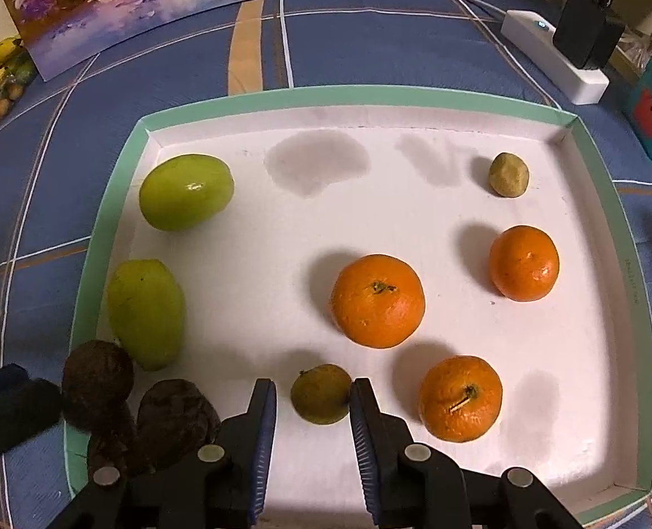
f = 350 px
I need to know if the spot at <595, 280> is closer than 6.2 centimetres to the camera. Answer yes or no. no
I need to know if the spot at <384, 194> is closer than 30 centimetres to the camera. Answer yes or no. yes
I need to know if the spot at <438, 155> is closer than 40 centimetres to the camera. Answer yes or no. yes
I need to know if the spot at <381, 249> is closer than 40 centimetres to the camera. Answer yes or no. yes
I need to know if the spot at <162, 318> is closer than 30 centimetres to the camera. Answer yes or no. yes
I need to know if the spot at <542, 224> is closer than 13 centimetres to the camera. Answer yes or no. no
